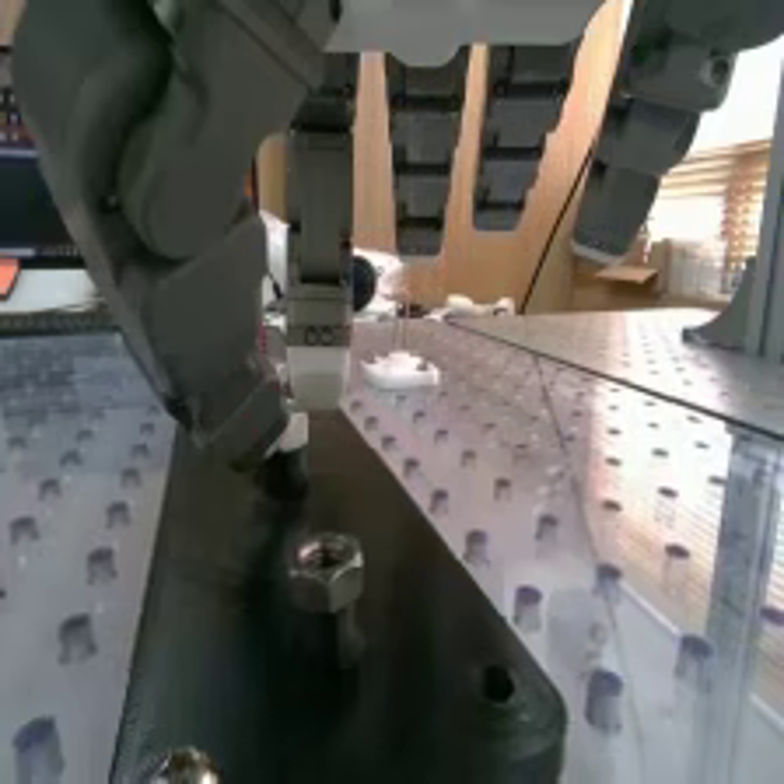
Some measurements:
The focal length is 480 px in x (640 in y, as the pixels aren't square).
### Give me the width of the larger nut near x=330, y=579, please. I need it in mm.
My estimate is 13 mm.

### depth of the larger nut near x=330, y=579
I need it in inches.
That's 3.2 in.

